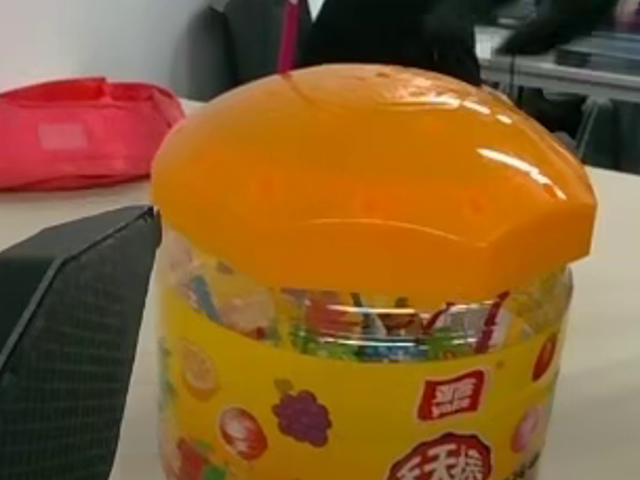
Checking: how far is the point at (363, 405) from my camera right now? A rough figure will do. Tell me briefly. The camera depth at the point at (363, 405) is 22 centimetres.
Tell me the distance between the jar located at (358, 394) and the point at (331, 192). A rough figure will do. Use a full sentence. Taking depth into account, the jar located at (358, 394) and the point at (331, 192) are 5 centimetres apart.
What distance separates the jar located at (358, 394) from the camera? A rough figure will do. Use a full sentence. The z-distance from the camera to the jar located at (358, 394) is 22 centimetres.
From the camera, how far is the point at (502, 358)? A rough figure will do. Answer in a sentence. The distance between the camera and the point at (502, 358) comes out to 23 centimetres.
